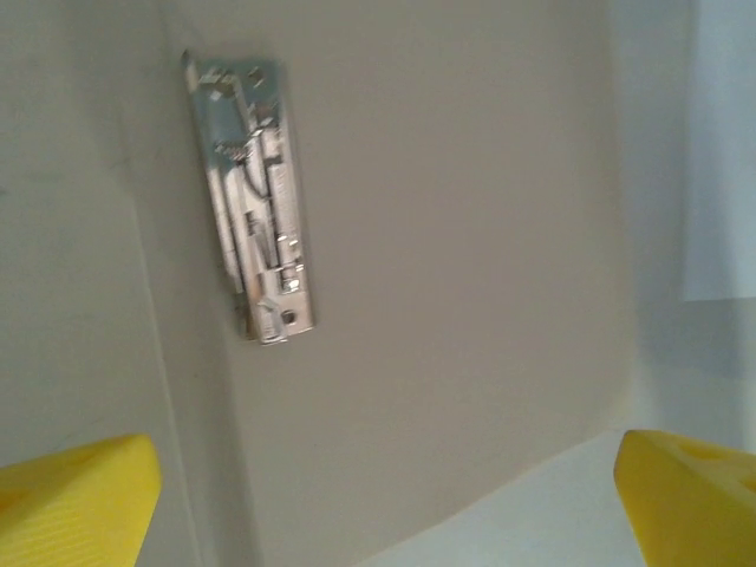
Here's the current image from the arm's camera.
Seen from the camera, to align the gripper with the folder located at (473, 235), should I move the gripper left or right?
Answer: right
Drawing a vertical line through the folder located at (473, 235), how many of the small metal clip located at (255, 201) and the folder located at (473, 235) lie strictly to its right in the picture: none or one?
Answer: none
